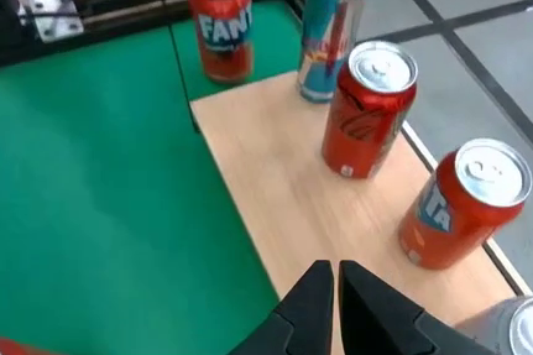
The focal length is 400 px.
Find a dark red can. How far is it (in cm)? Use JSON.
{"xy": [214, 12], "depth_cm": 41.4}
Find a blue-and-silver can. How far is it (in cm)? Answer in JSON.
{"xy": [327, 46], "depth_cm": 37.5}
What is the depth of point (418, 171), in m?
0.417
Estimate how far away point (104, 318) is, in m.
0.370
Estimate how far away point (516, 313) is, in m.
0.230
